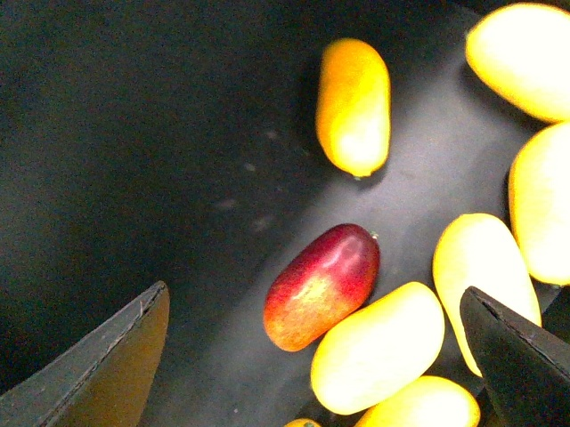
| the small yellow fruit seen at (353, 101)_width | 57 millimetres |
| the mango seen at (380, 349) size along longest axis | 105 millimetres |
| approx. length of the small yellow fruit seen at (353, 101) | 110 millimetres |
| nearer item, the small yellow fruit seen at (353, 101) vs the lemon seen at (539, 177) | the lemon |
